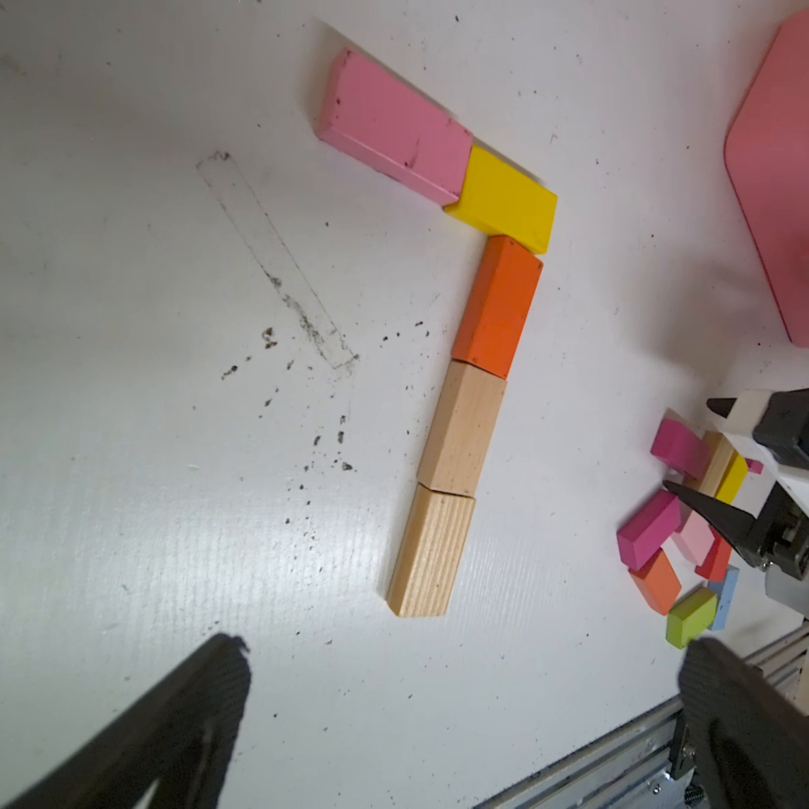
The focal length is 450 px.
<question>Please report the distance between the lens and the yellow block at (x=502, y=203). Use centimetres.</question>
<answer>Around 21.2 cm.</answer>
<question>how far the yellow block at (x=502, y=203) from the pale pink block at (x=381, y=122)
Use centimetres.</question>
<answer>Around 6.5 cm.</answer>
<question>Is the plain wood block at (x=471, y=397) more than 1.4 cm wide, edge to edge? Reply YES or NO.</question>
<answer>YES</answer>
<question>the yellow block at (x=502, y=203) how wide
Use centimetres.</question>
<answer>3.2 cm wide.</answer>
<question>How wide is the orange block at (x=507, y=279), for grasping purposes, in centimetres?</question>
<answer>I'd put it at 3.1 cm.</answer>
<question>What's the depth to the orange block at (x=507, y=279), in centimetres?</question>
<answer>It's roughly 22.1 cm from the lens.</answer>
